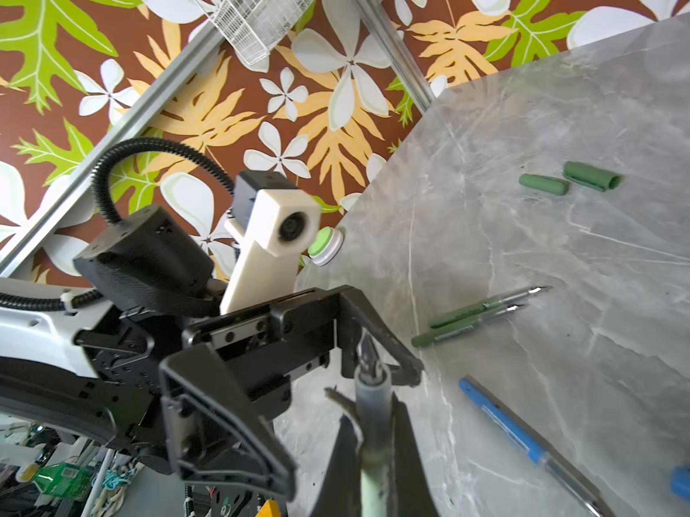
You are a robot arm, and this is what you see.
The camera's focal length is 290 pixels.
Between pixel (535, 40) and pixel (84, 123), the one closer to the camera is pixel (535, 40).
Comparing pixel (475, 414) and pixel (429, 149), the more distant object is pixel (429, 149).
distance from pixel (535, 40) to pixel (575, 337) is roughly 48 cm
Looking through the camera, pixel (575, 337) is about 22 cm away.
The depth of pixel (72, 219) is 57 cm.
